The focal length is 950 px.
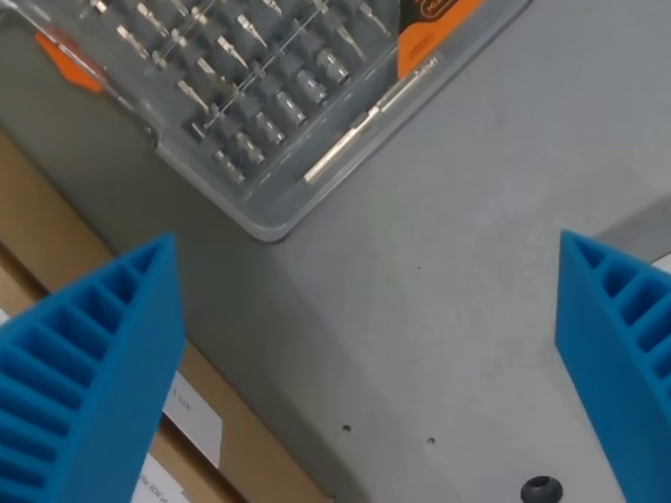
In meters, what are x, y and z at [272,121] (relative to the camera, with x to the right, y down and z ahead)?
(-0.021, -0.044, 0.322)

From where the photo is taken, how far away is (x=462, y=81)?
1.096 feet

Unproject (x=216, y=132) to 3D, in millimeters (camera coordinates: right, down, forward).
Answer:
(-40, -40, 325)

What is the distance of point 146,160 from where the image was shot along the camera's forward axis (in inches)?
13.75

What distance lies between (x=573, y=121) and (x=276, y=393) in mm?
161

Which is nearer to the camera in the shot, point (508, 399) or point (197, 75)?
point (197, 75)

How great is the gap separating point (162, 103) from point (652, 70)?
0.554ft

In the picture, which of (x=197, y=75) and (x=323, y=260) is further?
(x=323, y=260)

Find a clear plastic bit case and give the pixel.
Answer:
(217, 5)

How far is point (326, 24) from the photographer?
308 millimetres

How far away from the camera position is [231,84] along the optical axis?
1.043 ft

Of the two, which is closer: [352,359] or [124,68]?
[124,68]

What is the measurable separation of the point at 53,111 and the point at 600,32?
0.19 metres

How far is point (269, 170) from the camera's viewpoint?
12.93 inches

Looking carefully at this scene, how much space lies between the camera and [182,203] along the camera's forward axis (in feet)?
1.17

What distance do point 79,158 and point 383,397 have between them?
0.15 m

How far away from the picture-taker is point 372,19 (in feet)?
1.00

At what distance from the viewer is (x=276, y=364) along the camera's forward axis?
387 mm
